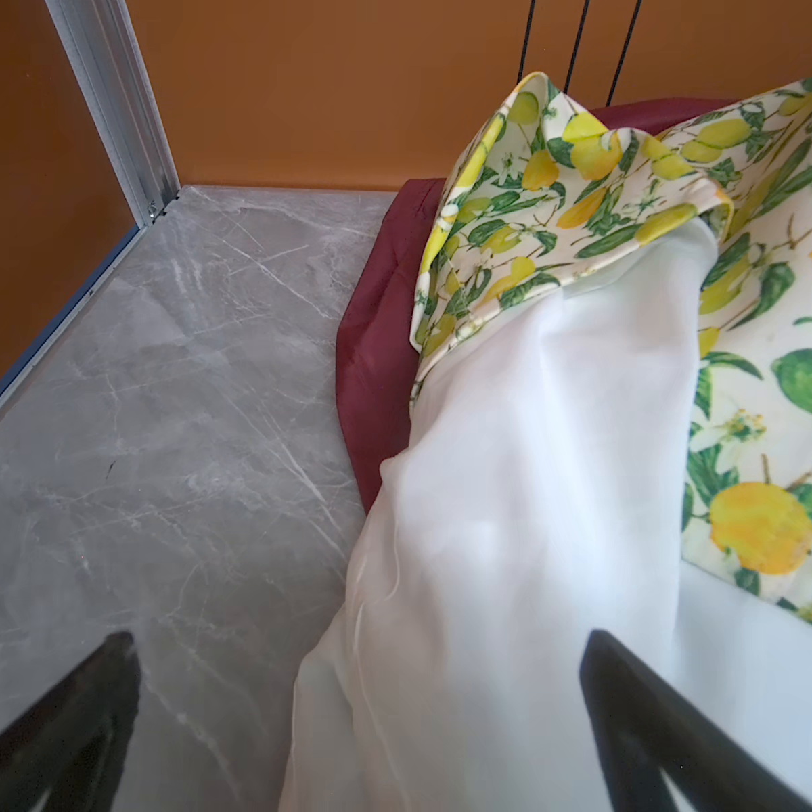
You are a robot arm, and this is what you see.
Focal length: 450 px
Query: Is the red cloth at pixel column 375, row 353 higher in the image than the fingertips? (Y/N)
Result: Y
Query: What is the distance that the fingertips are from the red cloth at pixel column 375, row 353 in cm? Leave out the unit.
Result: 16.2
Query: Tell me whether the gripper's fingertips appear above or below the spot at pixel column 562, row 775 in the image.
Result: above
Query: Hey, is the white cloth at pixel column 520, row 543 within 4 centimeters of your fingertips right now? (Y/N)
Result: N
